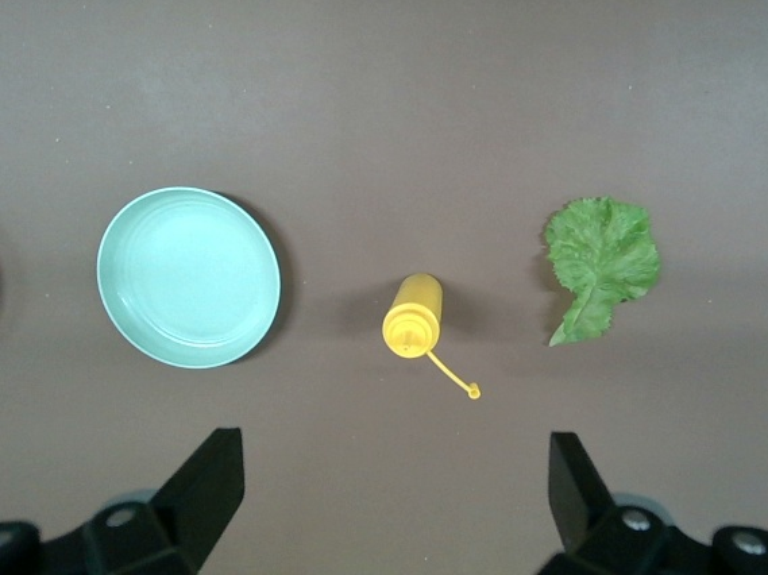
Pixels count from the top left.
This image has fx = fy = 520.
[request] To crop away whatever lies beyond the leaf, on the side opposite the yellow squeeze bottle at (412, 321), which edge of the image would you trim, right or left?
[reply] right
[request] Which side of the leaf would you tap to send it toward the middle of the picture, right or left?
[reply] right
